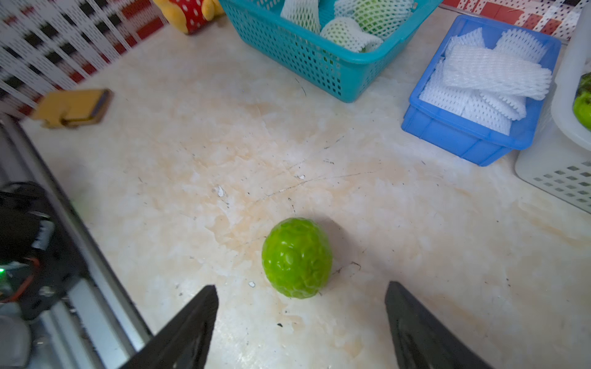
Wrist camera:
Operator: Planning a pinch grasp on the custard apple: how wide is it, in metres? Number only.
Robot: 0.073
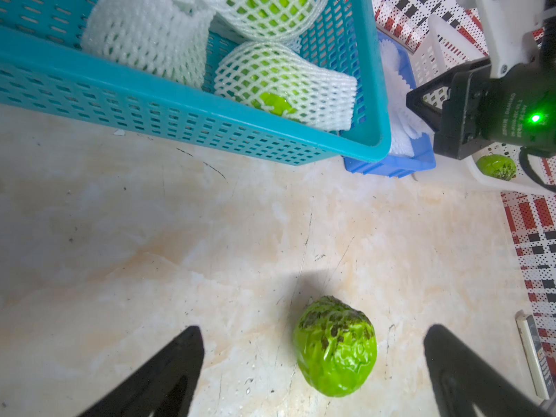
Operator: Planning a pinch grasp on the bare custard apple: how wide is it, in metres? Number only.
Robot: 0.069
